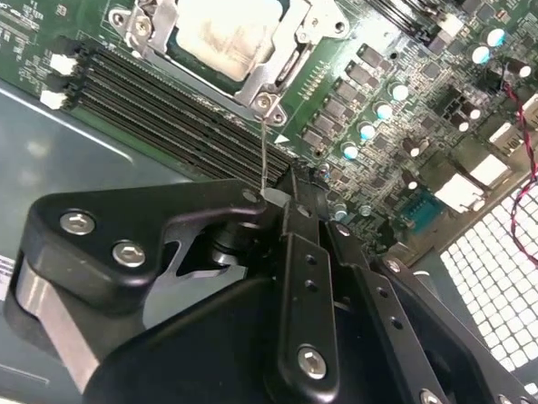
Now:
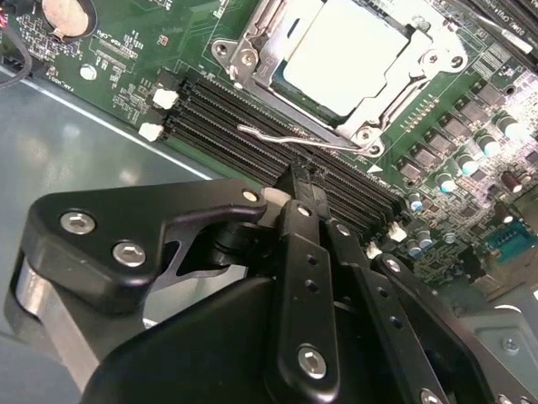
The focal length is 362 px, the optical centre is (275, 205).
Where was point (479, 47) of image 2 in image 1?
[358, 14]
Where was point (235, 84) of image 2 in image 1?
[134, 53]
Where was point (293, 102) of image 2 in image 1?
[190, 69]
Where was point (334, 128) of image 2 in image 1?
[233, 95]
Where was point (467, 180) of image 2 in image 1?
[371, 148]
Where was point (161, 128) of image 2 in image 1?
[63, 97]
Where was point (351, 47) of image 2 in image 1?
[235, 12]
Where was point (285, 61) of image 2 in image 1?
[176, 27]
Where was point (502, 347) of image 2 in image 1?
hidden
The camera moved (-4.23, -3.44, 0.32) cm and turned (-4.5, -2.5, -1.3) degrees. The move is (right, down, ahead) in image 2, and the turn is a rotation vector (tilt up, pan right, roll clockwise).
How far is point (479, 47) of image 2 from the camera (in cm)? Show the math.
Same point in image 1: (358, 14)
Lens distortion: small
Corrected for the turn = (358, 14) rotated by (4.5, 2.5, 1.3) degrees = (384, -24)
Parallax in x = 384 − 479 = -95 px
Pixels from centre = 384 − 275 = 109 px
Depth = (focal length × move right − pixels from centre × move ahead) ÷ parallax = (362 × (-4.23) − 109 × 0.32) ÷ (-95) = (-1531.26 − 34.88) ÷ (-95) = -1566.14 ÷ (-95) = 16.5 cm
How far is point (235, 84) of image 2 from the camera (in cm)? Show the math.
Same point in image 1: (134, 53)
Lens distortion: small
Corrected for the turn = (134, 53) rotated by (4.5, 2.5, 1.3) degrees = (151, 18)
Parallax in x = 151 − 235 = -84 px
Pixels from centre = 151 − 275 = -124 px
Depth = (focal length × move right − pixels from centre × move ahead) ÷ parallax = (362 × (-4.23) − (-124) × 0.32) ÷ (-84) = (-1531.26 − (-39.68)) ÷ (-84) = -1491.58 ÷ (-84) = 17.8 cm
